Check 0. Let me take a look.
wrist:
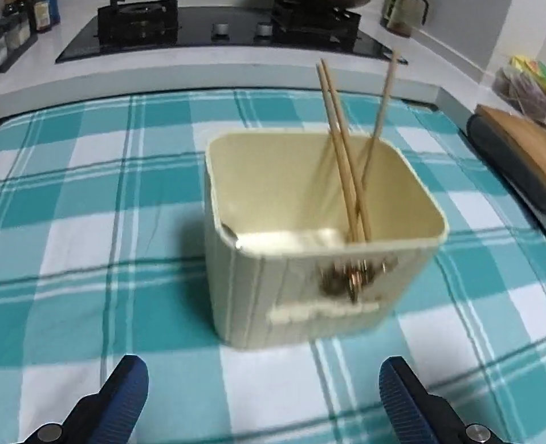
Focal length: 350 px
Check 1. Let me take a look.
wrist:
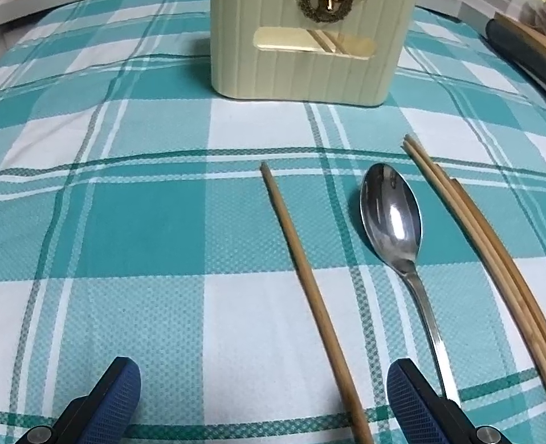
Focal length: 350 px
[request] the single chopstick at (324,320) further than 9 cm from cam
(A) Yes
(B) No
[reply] A
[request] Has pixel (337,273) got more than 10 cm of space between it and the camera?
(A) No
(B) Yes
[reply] B
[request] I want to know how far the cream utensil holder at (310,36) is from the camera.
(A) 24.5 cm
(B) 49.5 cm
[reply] A
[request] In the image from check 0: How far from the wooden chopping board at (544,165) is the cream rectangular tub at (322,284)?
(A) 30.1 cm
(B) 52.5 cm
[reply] B
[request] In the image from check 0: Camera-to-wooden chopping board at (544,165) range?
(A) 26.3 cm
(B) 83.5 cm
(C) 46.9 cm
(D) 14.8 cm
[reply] C
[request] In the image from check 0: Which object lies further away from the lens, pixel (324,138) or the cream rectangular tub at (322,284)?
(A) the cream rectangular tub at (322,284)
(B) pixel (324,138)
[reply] B
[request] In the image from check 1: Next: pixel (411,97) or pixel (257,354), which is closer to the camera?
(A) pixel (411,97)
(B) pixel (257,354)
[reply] B
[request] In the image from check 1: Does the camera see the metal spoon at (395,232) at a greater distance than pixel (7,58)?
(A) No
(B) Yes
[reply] A
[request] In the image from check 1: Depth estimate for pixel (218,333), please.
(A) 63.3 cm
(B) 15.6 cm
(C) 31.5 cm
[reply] B
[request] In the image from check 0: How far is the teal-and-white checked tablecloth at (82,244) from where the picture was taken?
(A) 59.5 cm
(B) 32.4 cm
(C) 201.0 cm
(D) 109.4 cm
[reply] B
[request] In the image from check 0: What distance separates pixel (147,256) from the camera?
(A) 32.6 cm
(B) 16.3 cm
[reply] A
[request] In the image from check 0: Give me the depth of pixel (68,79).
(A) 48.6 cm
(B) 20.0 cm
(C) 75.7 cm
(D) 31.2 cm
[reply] A
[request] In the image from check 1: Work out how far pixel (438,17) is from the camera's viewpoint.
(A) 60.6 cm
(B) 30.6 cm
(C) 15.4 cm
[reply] A
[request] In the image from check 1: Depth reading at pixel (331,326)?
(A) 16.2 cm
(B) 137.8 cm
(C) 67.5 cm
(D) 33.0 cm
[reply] A
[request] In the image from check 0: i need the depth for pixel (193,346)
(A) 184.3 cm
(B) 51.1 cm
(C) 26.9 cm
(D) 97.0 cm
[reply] C
